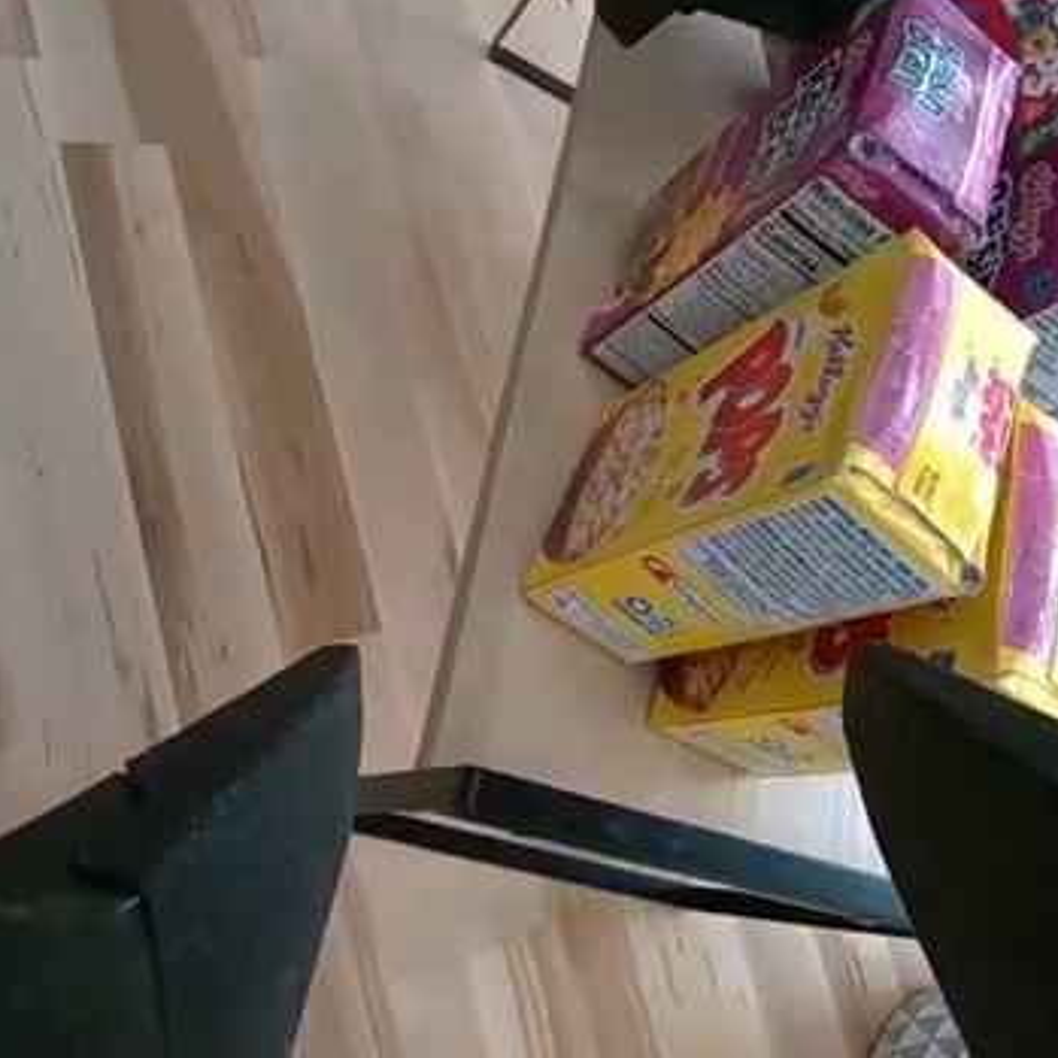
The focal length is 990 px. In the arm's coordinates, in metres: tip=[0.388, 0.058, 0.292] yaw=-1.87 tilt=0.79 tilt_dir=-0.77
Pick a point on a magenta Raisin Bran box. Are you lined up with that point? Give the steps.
Magenta Raisin Bran box: at (856, 159)
Where the gripper would land if lowered straight down: (215, 791)
Offset right in the picture: about 0.089 m
Offset up in the picture: about 0.130 m
Picture right, in the arm's axes = (cos(yaw), sin(yaw)) = (cos(-1.87), sin(-1.87)) = (-0.295, -0.956)
Picture up, in the arm's axes = (-sin(yaw), cos(yaw)) = (0.956, -0.295)
Move = offset right * picture right + offset up * picture up = 0.089 * (-0.295, -0.956) + 0.130 * (0.956, -0.295) = (0.098, -0.123) m
New position = tip + move = (0.388, 0.058) + (0.098, -0.123) = (0.486, -0.065) m
Distance to move = sqrt(0.098^2 + (-0.123)^2) = 0.157 m
Lined up (within 0.02 m)? 0.157 >= 0.02, so no
